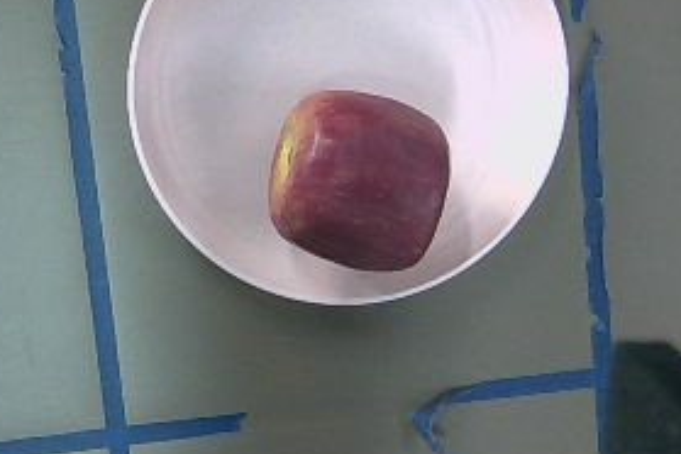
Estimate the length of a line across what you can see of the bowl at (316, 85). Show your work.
Physical size ≈ 19.4 cm
Endpoints: (128, 85), (567, 85)
Size in the image = 567 - 128 = 439 px
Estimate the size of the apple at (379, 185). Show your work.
Physical size ≈ 7.1 cm
Endpoints: (275, 159), (443, 201)
Size in the image = sqrt((443 - 275)^2 + (201 - 159)^2) = 173 px
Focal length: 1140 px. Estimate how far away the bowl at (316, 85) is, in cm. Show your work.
Distance = focal length * physical size / size in the image = 1140 * 19.4 / 439 = 50.4 cm
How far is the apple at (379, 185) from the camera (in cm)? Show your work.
Distance = focal length * physical size / size in the image = 1140 * 7.1 / 173 = 46.8 cm
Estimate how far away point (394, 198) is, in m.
0.457
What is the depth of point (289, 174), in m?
0.472
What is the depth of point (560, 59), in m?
0.504
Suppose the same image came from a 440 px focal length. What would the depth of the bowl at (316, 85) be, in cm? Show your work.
Distance = focal length * physical size / size in the image = 440 * 19.4 / 439 = 19.4 cm
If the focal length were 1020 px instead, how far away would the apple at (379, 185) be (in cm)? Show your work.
Distance = focal length * physical size / size in the image = 1020 * 7.1 / 173 = 41.9 cm
